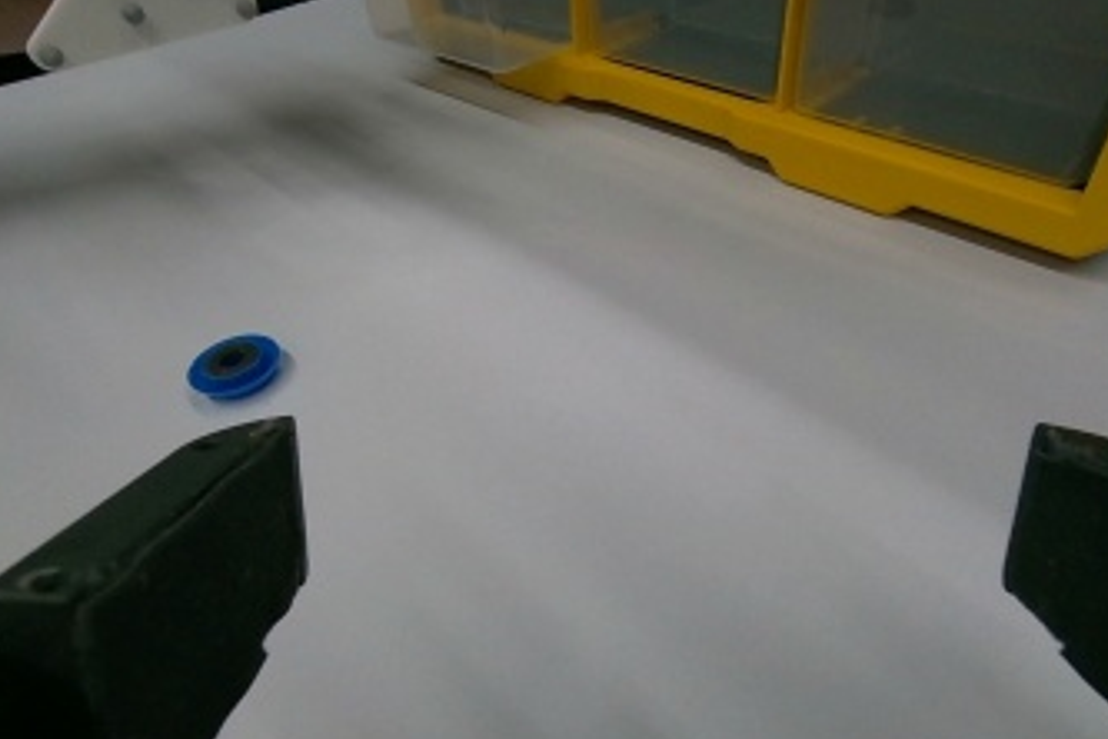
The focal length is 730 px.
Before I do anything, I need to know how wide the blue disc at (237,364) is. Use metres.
0.030m
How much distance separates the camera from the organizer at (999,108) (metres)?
0.248m
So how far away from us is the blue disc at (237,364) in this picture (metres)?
0.239m
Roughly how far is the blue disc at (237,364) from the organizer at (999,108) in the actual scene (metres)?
0.273m
